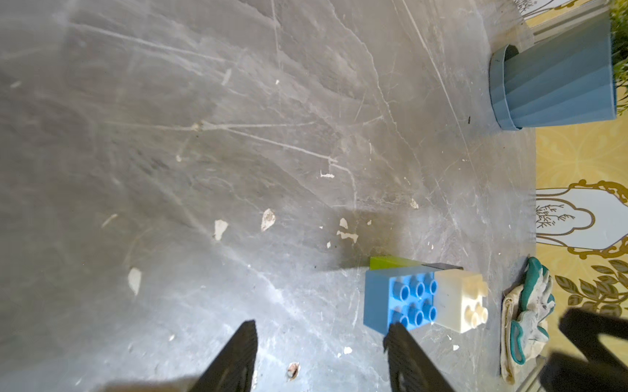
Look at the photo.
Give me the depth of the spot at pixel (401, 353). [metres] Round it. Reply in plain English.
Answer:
The estimated depth of the spot at pixel (401, 353) from the camera is 0.08 m.
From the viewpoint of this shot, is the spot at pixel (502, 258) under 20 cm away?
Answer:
no
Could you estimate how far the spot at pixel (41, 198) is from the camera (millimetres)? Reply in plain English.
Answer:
The spot at pixel (41, 198) appears at a camera distance of 100 mm.
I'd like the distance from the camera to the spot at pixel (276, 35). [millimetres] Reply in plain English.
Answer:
Along the camera's viewing axis, the spot at pixel (276, 35) is 164 mm out.
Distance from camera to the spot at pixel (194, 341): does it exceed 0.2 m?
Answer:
no
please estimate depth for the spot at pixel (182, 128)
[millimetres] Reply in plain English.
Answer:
The z-distance from the camera to the spot at pixel (182, 128) is 130 mm.
